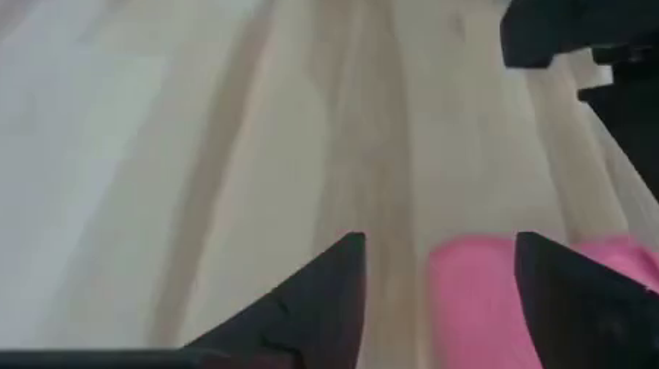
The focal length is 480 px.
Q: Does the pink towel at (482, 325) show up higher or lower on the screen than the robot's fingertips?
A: Lower
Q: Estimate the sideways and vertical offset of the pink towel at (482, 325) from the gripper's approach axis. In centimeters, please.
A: Right: 2.7 cm and down: 8.2 cm
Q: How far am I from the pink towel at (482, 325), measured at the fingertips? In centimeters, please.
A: About 11.4 cm
